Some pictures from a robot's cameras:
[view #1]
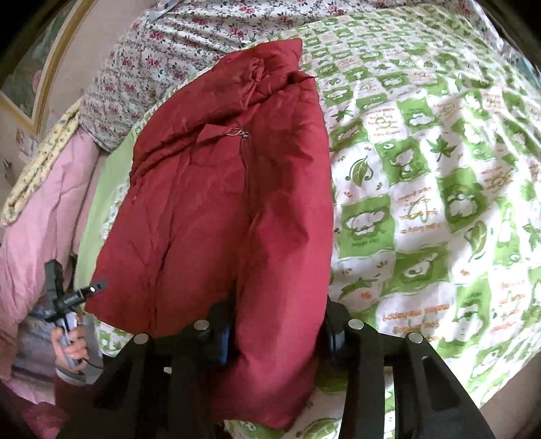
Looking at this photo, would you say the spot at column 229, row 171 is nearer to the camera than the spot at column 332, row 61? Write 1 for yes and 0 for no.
1
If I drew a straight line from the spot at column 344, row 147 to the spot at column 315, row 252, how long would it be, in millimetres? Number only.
117
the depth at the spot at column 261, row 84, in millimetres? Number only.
254
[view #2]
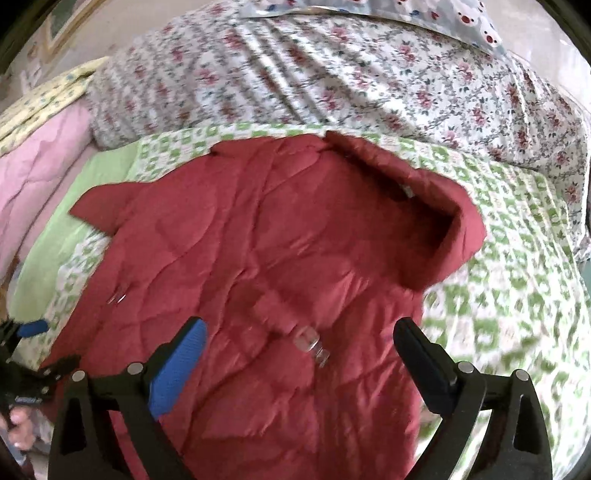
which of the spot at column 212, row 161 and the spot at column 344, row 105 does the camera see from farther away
spot at column 344, row 105
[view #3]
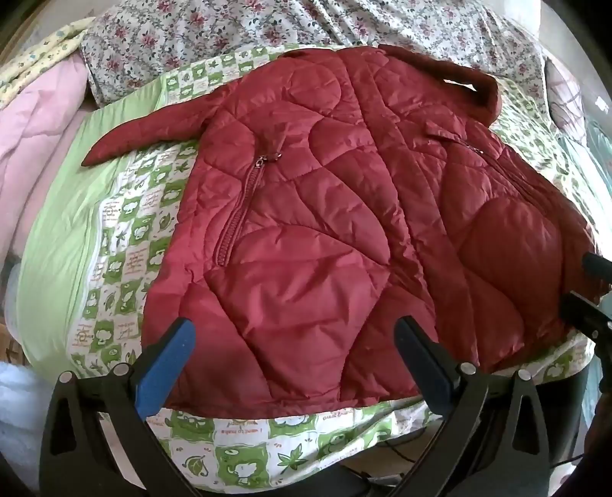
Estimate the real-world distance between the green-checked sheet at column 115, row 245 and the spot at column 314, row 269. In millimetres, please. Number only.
283
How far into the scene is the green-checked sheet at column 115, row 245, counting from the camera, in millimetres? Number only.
266
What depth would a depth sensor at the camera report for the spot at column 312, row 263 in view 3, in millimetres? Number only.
196
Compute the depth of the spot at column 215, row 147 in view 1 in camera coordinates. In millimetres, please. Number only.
253
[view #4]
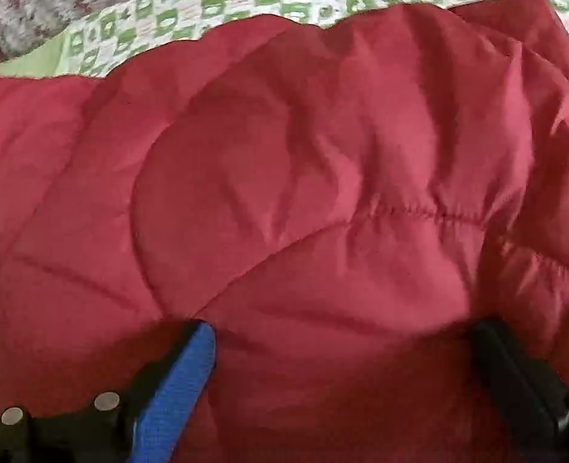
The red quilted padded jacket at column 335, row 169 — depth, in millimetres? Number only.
121
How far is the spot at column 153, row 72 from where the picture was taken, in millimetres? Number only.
184
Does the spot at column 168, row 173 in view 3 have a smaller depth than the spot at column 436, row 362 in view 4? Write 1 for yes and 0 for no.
0
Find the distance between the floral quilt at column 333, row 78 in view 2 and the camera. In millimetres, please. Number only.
392
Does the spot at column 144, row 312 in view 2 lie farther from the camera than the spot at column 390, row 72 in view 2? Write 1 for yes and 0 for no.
0
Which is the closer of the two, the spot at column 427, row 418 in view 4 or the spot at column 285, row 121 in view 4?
spot at column 427, row 418 in view 4
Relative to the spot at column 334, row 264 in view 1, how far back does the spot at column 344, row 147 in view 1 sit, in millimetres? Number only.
35
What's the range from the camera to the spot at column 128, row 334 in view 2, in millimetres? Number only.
229
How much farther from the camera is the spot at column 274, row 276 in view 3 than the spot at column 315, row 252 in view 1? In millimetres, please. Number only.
93
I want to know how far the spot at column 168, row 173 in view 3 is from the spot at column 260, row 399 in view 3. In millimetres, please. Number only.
333
